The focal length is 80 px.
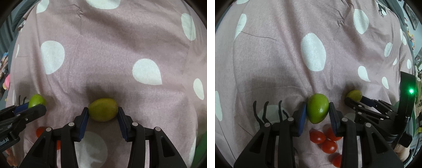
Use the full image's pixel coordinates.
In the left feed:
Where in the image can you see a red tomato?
(40, 131)

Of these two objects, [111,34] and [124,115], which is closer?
[124,115]

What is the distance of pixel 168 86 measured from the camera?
0.348 ft

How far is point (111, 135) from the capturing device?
10.4 centimetres

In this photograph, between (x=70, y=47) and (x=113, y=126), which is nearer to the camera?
(x=113, y=126)

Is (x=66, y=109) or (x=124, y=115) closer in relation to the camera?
(x=124, y=115)

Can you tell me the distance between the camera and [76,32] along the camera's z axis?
128 mm

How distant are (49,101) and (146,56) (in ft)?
0.715

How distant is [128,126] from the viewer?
0.239 ft

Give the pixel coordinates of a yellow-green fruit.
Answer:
(103, 109)

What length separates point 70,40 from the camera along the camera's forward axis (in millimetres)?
131

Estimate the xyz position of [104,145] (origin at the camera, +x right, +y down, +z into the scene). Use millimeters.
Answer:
(2, 86, 96)

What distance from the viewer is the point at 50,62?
4.90 inches

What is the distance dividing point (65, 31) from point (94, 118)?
0.582 feet

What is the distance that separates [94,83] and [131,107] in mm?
69

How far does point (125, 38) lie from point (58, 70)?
0.450 feet

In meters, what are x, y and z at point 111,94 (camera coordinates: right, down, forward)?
(0.013, 0.008, 0.119)

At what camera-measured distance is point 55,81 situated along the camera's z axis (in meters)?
0.131

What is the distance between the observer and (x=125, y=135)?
68 millimetres
